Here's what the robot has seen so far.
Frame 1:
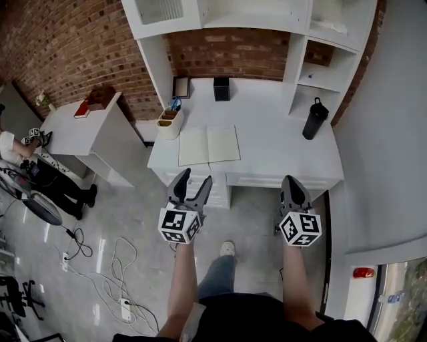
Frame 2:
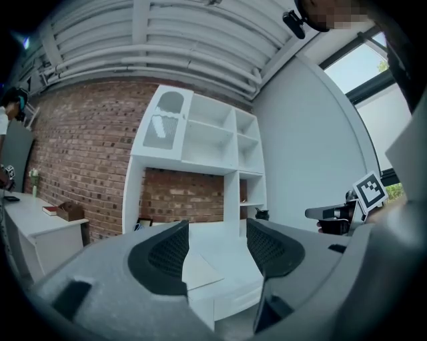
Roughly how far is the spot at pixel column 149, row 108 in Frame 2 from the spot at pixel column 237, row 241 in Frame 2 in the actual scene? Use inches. Around 42.0 inches
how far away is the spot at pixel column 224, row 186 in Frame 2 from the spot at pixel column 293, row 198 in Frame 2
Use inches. Around 27.3 inches
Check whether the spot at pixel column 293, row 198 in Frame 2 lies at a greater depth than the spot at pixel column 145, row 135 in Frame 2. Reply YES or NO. YES
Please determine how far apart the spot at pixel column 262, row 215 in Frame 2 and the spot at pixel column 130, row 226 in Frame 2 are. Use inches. Around 31.6 inches
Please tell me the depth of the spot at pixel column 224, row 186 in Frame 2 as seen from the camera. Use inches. Around 34.9 inches
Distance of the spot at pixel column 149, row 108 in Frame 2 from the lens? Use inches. Around 21.6 inches
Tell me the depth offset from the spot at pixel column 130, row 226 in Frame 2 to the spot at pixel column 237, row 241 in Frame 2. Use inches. Around 5.2 inches
